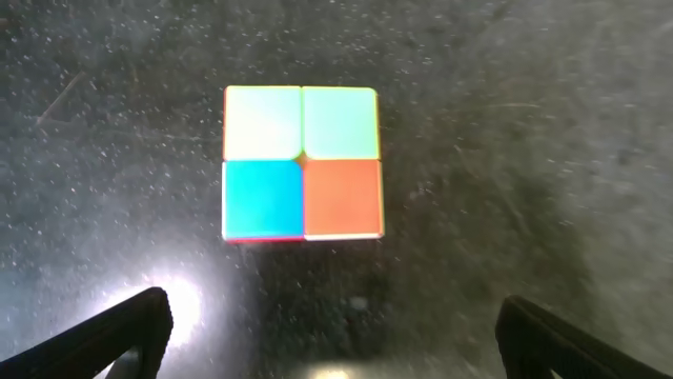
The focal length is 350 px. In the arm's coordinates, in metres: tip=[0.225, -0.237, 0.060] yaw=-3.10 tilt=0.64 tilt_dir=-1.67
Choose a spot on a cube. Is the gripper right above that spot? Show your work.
Cube: pixel (302, 163)
Spot straight below the gripper: (323, 278)
Error right in the picture ~ -0.011 m
Error up in the picture ~ 0.041 m
Picture right, in the arm's axes = (cos(yaw), sin(yaw)) = (cos(-3.10), sin(-3.10)) = (-0.999, -0.042)
Picture up, in the arm's axes = (-sin(yaw), cos(yaw)) = (0.042, -0.999)
Move = error right * picture right + error up * picture up = -0.011 * (-0.999, -0.042) + 0.041 * (0.042, -0.999) = (0.013, -0.040) m
Goal = tip + move = (0.225, -0.237) + (0.013, -0.040) = (0.238, -0.277) m
Length of the move = sqrt(0.013**2 + (-0.040)**2) = 0.042 m
Lined up (within 0.02 m)? 0.042 >= 0.02, so no
